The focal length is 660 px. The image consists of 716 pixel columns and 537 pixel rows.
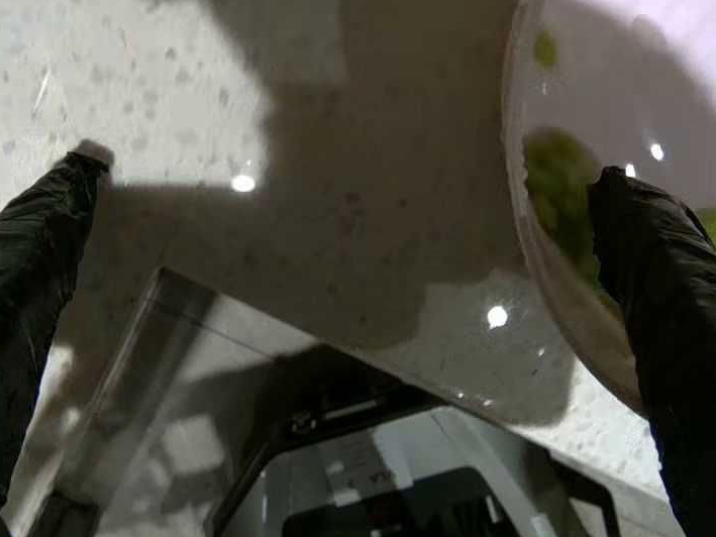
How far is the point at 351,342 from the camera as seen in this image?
0.556ft

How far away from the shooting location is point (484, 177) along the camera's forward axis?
16.5 cm

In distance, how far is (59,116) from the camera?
146 millimetres

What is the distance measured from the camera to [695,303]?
99 mm

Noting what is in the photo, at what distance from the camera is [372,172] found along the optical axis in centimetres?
16.0

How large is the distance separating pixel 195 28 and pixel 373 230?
0.210 feet

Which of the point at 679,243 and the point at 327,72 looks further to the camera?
the point at 327,72

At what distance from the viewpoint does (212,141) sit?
0.502 ft

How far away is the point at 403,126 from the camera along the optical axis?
0.159 meters

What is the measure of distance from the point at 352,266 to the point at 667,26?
0.090 meters

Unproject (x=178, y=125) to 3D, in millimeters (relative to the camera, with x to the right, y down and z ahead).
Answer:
(-43, -34, 151)

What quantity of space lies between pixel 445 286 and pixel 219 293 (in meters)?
0.057

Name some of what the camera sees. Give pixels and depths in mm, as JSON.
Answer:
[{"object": "bowl", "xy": [715, 1], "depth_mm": 155}]

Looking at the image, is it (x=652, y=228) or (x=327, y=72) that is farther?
(x=327, y=72)

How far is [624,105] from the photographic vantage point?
6.30 inches

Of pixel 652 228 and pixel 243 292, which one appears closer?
pixel 652 228

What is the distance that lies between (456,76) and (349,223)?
0.043m

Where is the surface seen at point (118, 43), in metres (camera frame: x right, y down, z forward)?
(-0.055, -0.052, 0.144)
